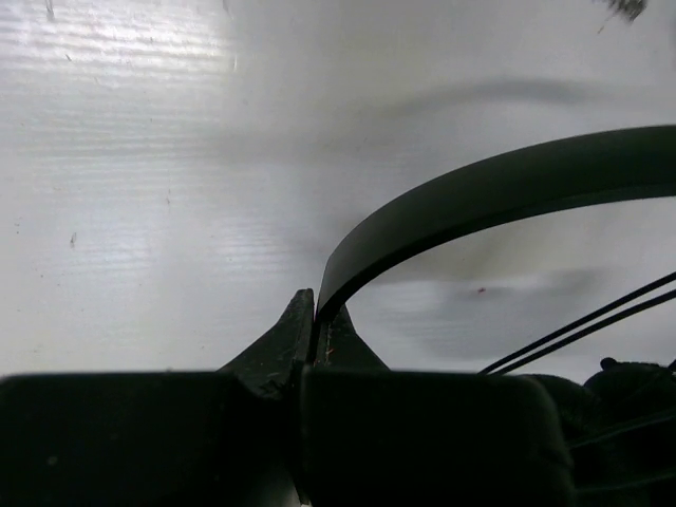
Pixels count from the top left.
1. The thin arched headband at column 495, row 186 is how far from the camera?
9.2 centimetres
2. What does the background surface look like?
It is a pale whitish-grey, slightly shiny surface with small marks and scuffs.
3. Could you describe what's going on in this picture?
A dark, curved band reaches in from the right and meets the gripper's dark jaws at the bottom of the view. Two thin dark cables run alongside at the lower right. Behind everything is a pale, scuffed surface with soft shadows and a bright sheen at the upper left.
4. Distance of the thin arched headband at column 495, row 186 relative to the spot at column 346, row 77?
11.4 centimetres
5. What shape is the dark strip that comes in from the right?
It is a smooth, curved arch.
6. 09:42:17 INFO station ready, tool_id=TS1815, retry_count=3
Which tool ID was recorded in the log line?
The recorded tool ID is TS1815.
